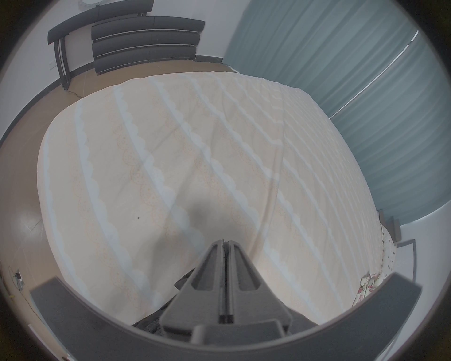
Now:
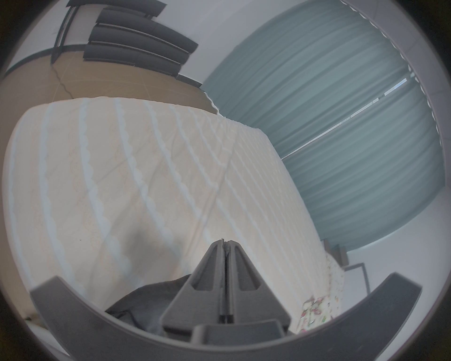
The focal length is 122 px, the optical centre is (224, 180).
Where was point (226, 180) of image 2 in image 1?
[286, 138]
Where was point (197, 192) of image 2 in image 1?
[262, 151]
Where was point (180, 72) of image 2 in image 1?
[197, 53]
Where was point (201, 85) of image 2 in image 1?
[222, 60]
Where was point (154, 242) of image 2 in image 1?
[228, 208]
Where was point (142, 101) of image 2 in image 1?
[177, 73]
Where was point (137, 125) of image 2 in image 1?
[180, 93]
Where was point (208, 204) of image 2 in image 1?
[276, 163]
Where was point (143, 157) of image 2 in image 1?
[197, 120]
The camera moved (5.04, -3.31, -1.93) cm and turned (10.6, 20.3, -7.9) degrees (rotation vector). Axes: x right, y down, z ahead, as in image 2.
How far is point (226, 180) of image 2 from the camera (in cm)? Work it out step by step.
Match in image 1: (286, 138)
Lens distortion: too large to triangulate
Estimated depth ≈ 34.6 cm
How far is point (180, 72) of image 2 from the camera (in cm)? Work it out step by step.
Match in image 1: (197, 53)
Lens distortion: too large to triangulate
Estimated depth ≈ 127.2 cm
